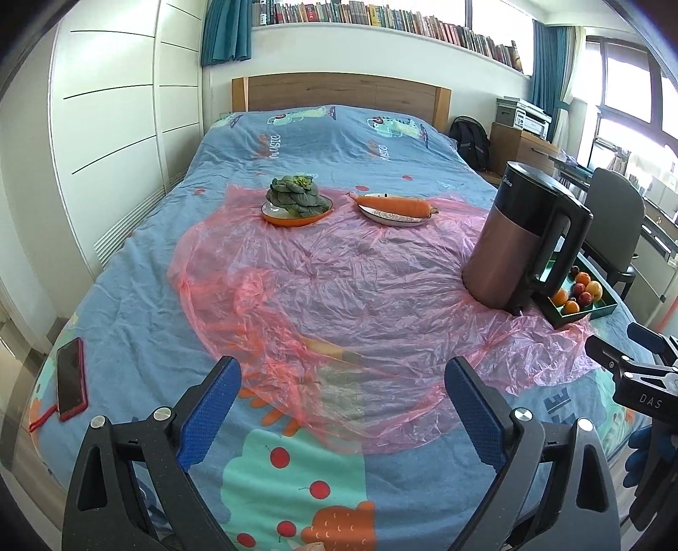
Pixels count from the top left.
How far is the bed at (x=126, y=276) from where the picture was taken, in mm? About 412 millimetres from the camera.
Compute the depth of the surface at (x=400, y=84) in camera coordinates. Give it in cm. 139.0 centimetres from the camera.
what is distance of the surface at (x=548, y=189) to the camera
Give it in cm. Estimated at 25.4 centimetres.
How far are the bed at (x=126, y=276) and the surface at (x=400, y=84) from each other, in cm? That's roughly 191.6 centimetres.
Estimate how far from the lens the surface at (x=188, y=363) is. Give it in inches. 11.2 inches.
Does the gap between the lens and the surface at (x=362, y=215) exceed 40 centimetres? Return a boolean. true
